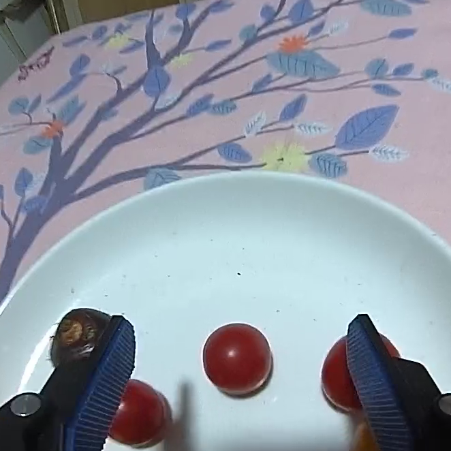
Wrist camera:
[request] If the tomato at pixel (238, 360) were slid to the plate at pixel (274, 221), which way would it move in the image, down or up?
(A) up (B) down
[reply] A
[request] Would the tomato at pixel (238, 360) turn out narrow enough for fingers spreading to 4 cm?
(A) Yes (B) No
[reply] A
